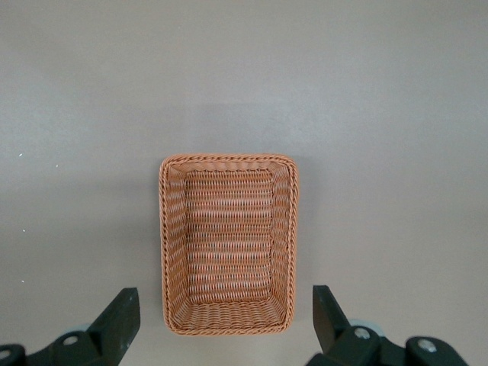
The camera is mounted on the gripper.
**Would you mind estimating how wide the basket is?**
240 mm

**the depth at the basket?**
577 mm

